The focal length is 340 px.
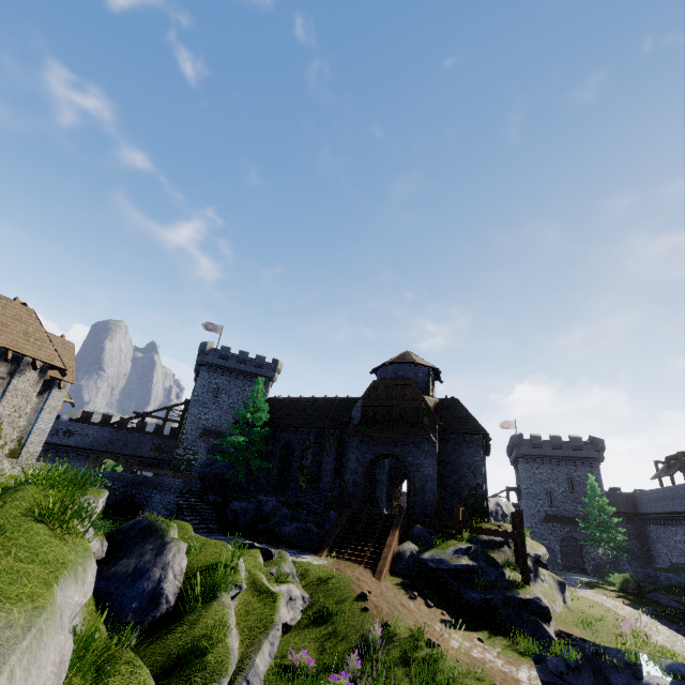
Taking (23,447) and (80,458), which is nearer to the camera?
(23,447)

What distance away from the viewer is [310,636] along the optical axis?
1082cm

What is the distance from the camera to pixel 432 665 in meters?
10.2

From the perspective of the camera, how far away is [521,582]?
51.1 feet

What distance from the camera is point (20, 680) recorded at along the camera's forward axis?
291 centimetres

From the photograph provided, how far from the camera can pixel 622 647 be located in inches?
564

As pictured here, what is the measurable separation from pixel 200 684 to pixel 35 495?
4.59 m

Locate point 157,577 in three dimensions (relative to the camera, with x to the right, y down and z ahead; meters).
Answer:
(-4.18, 5.32, 7.75)

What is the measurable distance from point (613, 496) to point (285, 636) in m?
55.4

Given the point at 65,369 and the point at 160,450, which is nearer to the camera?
the point at 65,369

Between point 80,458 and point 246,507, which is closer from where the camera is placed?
point 246,507

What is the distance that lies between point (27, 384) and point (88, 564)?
20.0m

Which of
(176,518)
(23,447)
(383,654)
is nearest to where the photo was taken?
(383,654)

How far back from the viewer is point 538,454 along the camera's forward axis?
50.2 meters

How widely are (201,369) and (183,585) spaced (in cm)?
4124

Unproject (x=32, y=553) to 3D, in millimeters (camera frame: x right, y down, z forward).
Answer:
(-3799, 2592, 4199)

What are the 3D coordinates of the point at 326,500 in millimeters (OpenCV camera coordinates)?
(-1184, 12049, 26141)

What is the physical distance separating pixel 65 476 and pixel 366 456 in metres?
19.6

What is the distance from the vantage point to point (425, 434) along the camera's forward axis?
22.6m

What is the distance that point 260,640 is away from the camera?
7.91 metres

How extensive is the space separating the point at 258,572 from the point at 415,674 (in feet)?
17.8

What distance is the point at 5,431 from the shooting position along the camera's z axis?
18297 millimetres

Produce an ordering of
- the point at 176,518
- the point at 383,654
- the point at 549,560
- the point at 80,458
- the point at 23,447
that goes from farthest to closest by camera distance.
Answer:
the point at 549,560 > the point at 80,458 > the point at 23,447 > the point at 176,518 > the point at 383,654
